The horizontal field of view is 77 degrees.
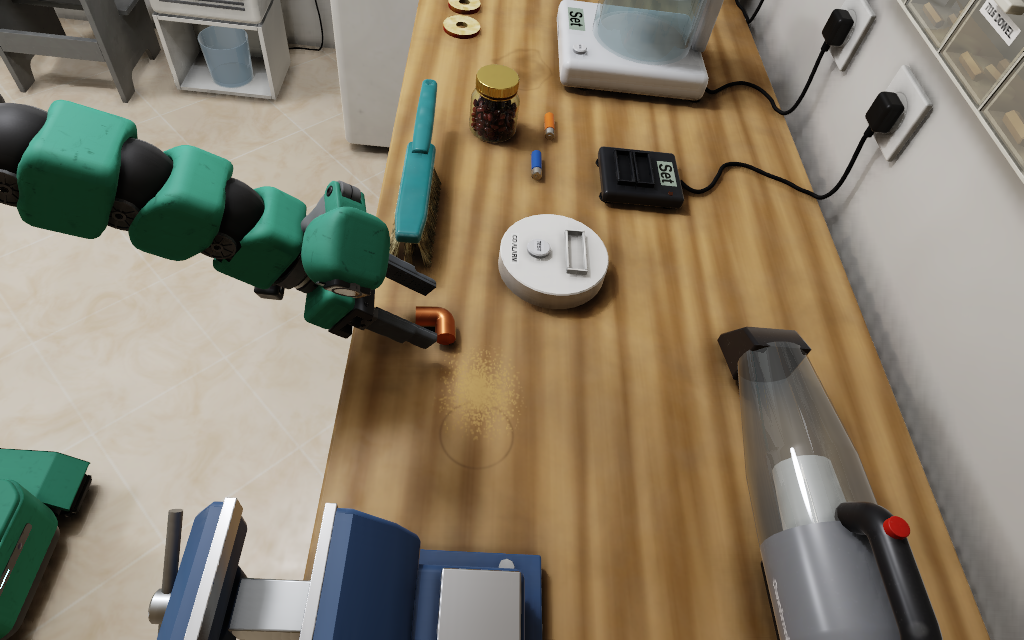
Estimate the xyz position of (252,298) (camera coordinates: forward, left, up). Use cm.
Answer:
(178.2, 71.5, 5.9)

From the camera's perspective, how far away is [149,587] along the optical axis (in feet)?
4.337

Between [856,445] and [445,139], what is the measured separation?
0.640 m

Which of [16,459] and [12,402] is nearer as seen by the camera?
[16,459]

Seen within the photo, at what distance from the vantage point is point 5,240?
1804mm

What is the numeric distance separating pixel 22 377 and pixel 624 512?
1.607 meters

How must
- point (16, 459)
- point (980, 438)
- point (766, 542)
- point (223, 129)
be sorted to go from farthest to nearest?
point (223, 129) → point (16, 459) → point (980, 438) → point (766, 542)

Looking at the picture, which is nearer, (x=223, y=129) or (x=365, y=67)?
(x=365, y=67)

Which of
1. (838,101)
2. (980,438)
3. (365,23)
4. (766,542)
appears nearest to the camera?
(766,542)

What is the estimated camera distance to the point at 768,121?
1.027 meters

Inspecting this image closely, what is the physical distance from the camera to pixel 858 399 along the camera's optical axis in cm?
72.0

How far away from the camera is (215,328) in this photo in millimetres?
1710

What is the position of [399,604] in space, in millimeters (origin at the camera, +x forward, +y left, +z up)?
(456, 79, -201)

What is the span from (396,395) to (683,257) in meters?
0.405

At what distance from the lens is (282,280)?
576 millimetres

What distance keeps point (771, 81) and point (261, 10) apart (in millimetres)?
1655

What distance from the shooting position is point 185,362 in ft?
5.380

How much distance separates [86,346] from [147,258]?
0.309 m

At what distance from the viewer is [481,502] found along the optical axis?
0.600 metres

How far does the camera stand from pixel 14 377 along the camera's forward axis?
1563 millimetres

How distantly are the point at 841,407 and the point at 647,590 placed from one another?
31.5 centimetres

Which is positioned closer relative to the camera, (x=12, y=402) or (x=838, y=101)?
(x=838, y=101)

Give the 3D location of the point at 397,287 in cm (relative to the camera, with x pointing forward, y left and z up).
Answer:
(74.0, 13.1, 3.7)
